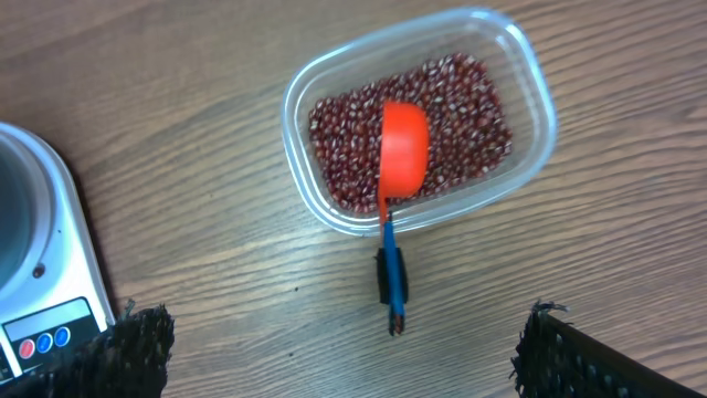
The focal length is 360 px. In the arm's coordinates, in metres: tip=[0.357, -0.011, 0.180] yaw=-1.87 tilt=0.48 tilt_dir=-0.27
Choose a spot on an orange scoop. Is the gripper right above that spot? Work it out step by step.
Orange scoop: pixel (405, 133)
Where the gripper would land: (355, 254)
Error right in the image ≈ 0.031 m
Error up in the image ≈ 0.080 m
Image right, in the arm's axes = (cos(yaw), sin(yaw)) = (cos(-1.87), sin(-1.87)) = (-0.295, -0.956)
Image up, in the arm's axes = (-sin(yaw), cos(yaw)) = (0.956, -0.295)
Move = error right · image right + error up · image up = 0.031 · (-0.295, -0.956) + 0.080 · (0.956, -0.295) = (0.067, -0.053) m
Goal = tip + move = (0.357, -0.011) + (0.067, -0.053) = (0.424, -0.064) m
Distance to move = √(0.067² + (-0.053)²) = 0.085 m
Lined up (within 0.02 m)? 0.085 ≥ 0.02, so no
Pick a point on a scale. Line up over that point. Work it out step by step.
Scale: pixel (55, 305)
Where the gripper would land: (355, 254)
Error right in the image ≈ -0.225 m
Error up in the image ≈ -0.038 m
Image right, in the arm's axes = (cos(yaw), sin(yaw)) = (cos(-1.87), sin(-1.87)) = (-0.295, -0.956)
Image up, in the arm's axes = (-sin(yaw), cos(yaw)) = (0.956, -0.295)
Move = error right · image right + error up · image up = -0.225 · (-0.295, -0.956) + (-0.038) · (0.956, -0.295) = (0.030, 0.226) m
Goal = tip + move = (0.357, -0.011) + (0.030, 0.226) = (0.387, 0.215) m
Distance to move = √(0.030² + 0.226²) = 0.228 m
Lined up before moving (within 0.02 m)? 0.228 ≥ 0.02, so no
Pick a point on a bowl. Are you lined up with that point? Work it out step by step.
Bowl: pixel (475, 31)
Where the gripper would land: (355, 254)
Error right in the image ≈ 0.076 m
Error up in the image ≈ 0.147 m
Image right, in the arm's axes = (cos(yaw), sin(yaw)) = (cos(-1.87), sin(-1.87)) = (-0.295, -0.956)
Image up, in the arm's axes = (-sin(yaw), cos(yaw)) = (0.956, -0.295)
Move = error right · image right + error up · image up = 0.076 · (-0.295, -0.956) + 0.147 · (0.956, -0.295) = (0.118, -0.116) m
Goal = tip + move = (0.357, -0.011) + (0.118, -0.116) = (0.475, -0.127) m
Distance to move = √(0.118² + (-0.116)²) = 0.165 m
Lined up (within 0.02 m)? 0.165 ≥ 0.02, so no
